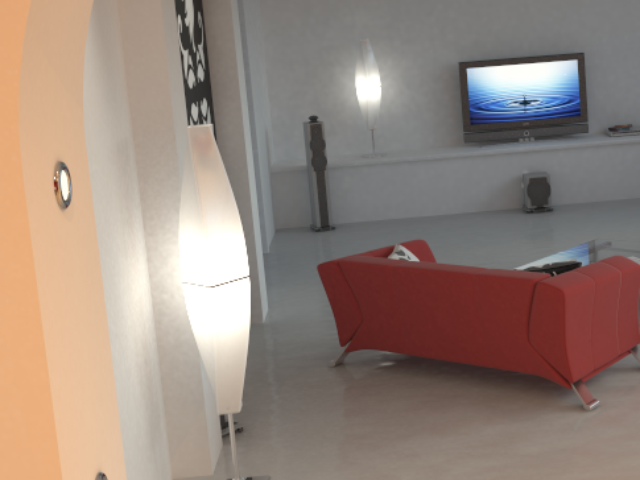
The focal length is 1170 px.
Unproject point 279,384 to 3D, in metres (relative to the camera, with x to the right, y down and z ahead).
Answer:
(-0.24, 0.89, 7.34)

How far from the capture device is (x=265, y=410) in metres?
6.90

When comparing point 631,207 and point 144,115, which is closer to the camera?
point 144,115

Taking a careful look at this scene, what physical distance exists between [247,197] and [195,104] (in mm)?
1102

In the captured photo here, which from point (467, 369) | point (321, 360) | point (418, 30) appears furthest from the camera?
point (418, 30)

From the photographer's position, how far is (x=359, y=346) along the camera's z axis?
737cm

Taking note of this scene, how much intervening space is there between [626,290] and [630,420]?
889 mm

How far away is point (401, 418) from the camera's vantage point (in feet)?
21.4

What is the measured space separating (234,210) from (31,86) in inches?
125

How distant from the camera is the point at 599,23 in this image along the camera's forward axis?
40.7 ft

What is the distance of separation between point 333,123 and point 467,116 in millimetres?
1475

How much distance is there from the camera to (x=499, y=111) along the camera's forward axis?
1242 cm

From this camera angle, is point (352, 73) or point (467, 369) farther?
point (352, 73)

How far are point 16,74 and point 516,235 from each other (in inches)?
355

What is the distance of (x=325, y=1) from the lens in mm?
12507

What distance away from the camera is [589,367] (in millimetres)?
6466

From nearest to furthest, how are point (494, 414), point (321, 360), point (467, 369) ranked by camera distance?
point (494, 414), point (467, 369), point (321, 360)

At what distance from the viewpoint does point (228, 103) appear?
847cm

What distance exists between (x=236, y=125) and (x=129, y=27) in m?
2.91

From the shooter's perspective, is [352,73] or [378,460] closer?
[378,460]

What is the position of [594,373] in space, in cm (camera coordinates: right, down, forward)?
(155, 76, 656)

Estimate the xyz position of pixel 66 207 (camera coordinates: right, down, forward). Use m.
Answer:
(-0.53, -0.07, 2.56)

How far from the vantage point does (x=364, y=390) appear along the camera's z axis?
704 centimetres
